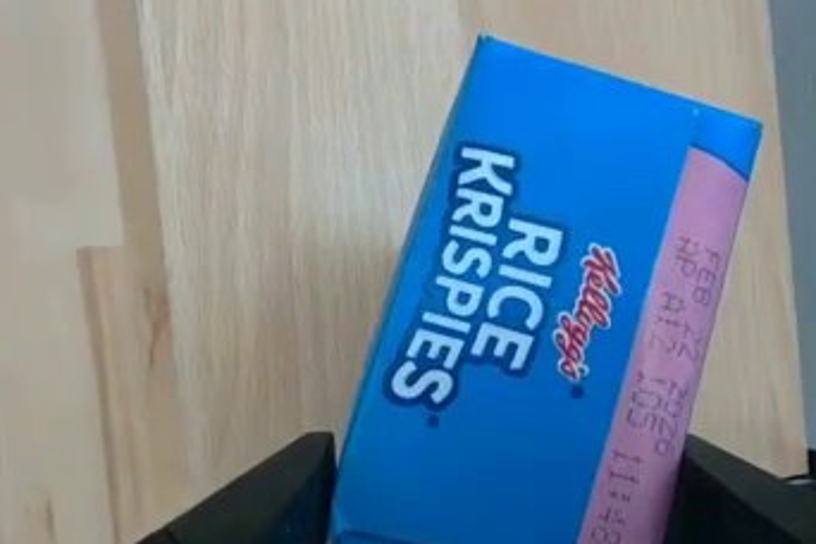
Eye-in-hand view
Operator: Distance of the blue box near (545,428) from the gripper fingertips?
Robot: 17 mm
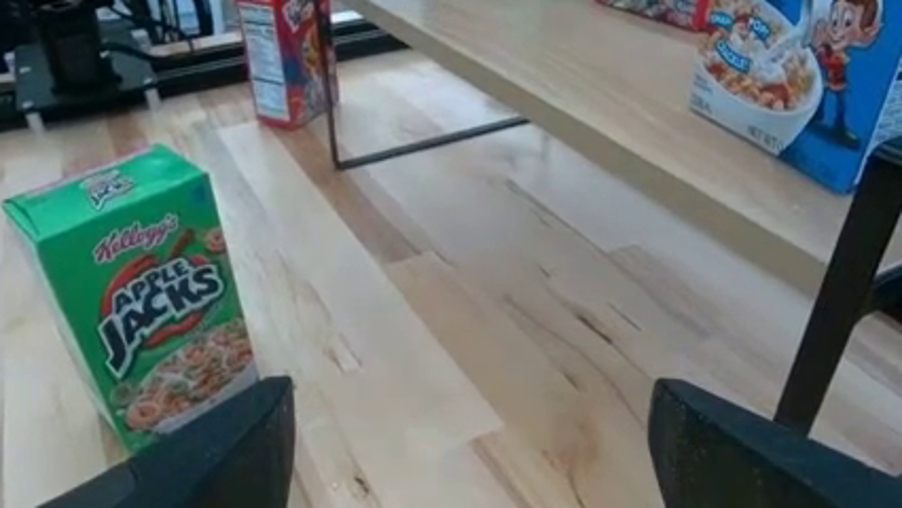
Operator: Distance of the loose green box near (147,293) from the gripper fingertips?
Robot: 216 mm
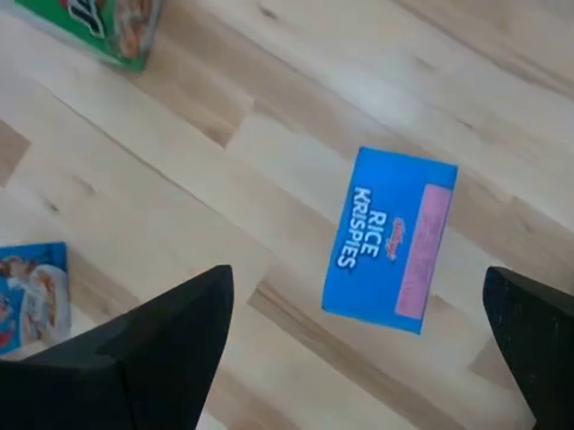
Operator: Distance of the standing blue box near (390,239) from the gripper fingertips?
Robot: 49 mm
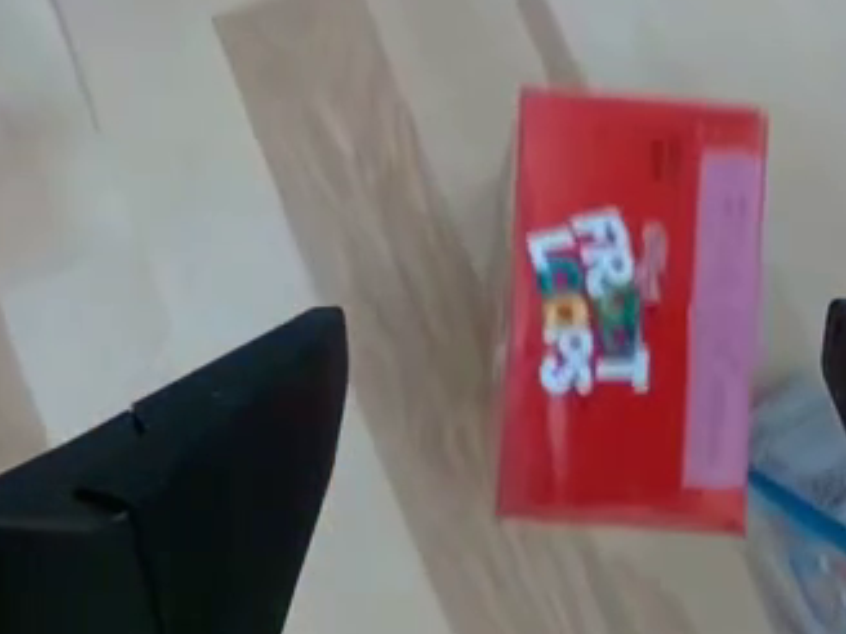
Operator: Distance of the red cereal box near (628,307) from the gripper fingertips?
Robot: 30 mm
